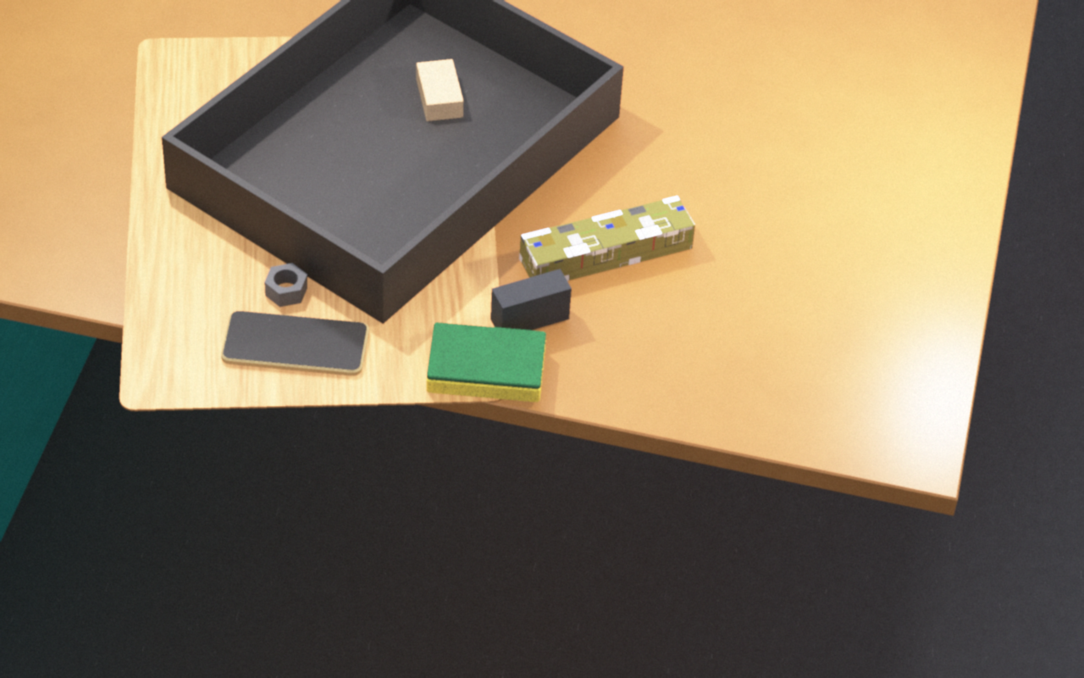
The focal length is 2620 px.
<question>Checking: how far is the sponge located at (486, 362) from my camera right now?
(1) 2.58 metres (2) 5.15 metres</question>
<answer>(1) 2.58 metres</answer>
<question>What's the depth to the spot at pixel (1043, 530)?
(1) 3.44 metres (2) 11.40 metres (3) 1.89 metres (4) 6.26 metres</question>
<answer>(1) 3.44 metres</answer>
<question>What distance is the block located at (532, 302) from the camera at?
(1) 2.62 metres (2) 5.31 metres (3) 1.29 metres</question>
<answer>(1) 2.62 metres</answer>
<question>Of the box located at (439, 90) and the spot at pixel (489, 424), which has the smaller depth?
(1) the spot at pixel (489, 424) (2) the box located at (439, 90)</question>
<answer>(2) the box located at (439, 90)</answer>
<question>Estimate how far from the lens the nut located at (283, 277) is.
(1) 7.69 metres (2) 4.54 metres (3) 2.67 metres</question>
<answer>(3) 2.67 metres</answer>
